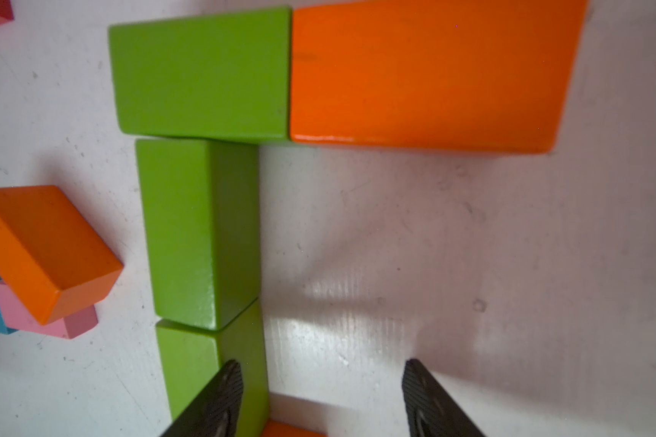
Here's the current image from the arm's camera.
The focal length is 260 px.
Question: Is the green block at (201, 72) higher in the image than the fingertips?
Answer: yes

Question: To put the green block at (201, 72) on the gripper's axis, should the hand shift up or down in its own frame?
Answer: up

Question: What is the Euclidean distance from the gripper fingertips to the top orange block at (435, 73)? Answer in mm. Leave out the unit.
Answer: 94

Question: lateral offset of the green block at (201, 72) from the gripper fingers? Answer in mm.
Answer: 36 left

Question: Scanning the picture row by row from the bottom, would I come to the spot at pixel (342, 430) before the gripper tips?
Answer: yes

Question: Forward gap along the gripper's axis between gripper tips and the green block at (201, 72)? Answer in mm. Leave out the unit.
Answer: 20

